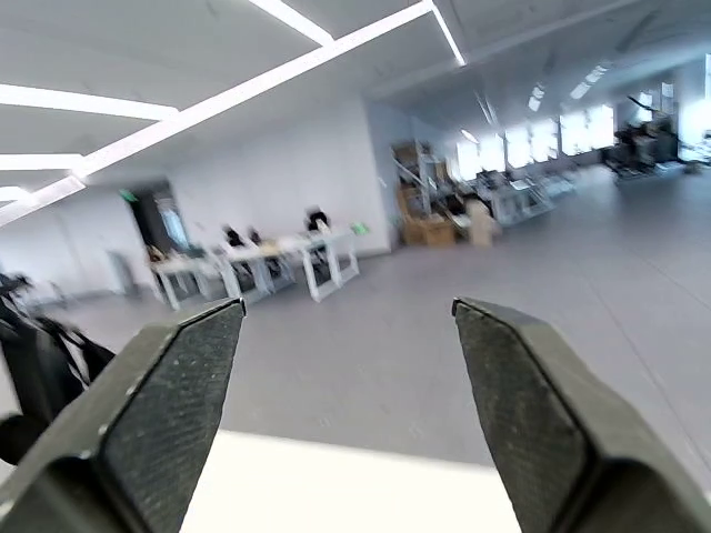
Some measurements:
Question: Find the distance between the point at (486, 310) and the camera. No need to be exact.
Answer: That's 8 cm.

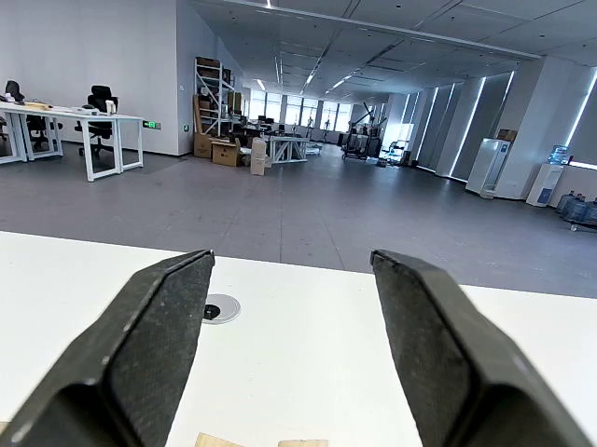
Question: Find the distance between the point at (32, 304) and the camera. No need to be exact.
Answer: That's 31 cm.

